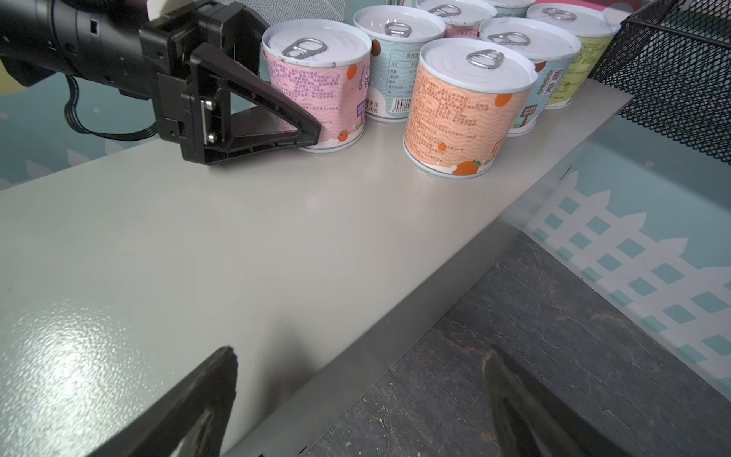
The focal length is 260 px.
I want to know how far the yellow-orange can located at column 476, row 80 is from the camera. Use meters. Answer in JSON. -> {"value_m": 0.155}
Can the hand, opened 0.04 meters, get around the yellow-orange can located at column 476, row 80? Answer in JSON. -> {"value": false}
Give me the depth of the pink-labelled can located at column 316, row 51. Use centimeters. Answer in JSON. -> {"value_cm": 16.4}
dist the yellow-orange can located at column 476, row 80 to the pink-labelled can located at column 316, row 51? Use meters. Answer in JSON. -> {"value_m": 0.101}
